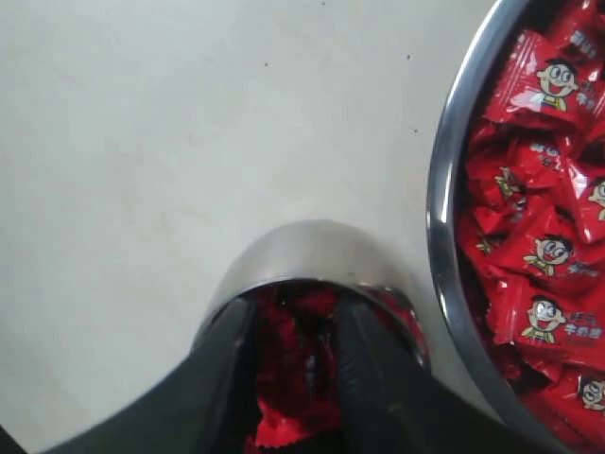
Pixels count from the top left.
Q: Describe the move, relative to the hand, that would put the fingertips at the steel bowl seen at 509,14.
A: The steel bowl seen at 509,14 is 65 millimetres right, 77 millimetres up and 55 millimetres forward.
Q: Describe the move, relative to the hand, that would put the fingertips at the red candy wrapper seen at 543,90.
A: The red candy wrapper seen at 543,90 is 79 millimetres right, 54 millimetres up and 53 millimetres forward.
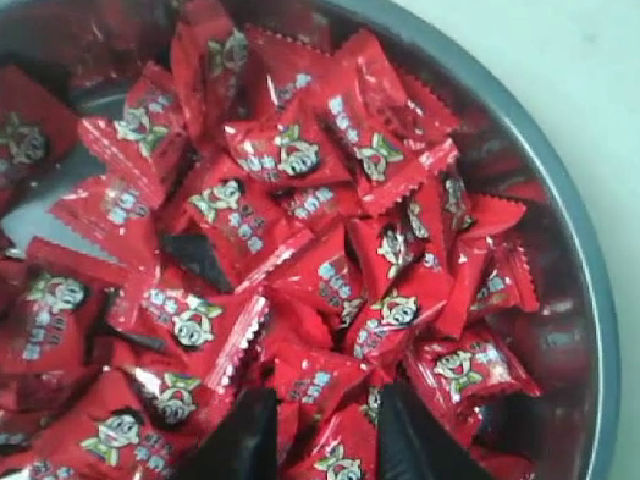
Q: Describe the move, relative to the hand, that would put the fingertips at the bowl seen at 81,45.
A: The bowl seen at 81,45 is 67 millimetres left, 71 millimetres up and 74 millimetres forward.
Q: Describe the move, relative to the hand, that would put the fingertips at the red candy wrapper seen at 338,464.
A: The red candy wrapper seen at 338,464 is 3 millimetres right, 48 millimetres down and 50 millimetres forward.
